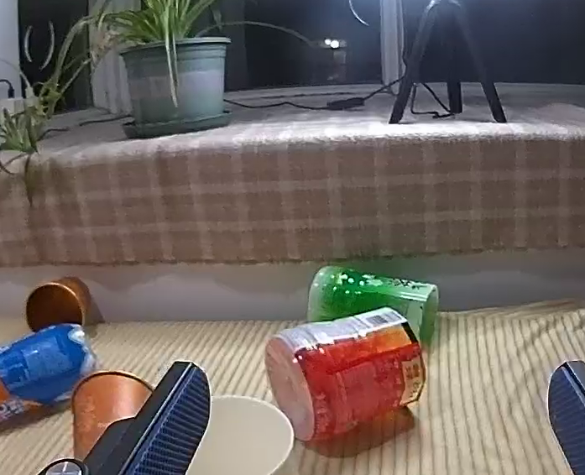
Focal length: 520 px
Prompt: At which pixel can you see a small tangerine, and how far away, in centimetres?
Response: This image doesn't seem to have a small tangerine in it.

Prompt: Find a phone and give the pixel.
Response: I can't see the phone here.

